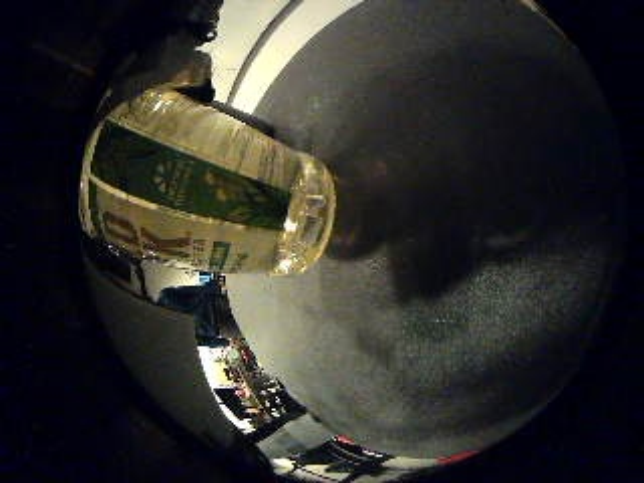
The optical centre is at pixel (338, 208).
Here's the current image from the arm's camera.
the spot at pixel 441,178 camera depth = 6.9 centimeters
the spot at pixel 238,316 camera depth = 28.2 centimeters
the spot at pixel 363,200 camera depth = 9.7 centimeters
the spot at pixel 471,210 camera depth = 5.9 centimeters
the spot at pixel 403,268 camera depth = 7.4 centimeters
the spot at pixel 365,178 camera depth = 9.9 centimeters
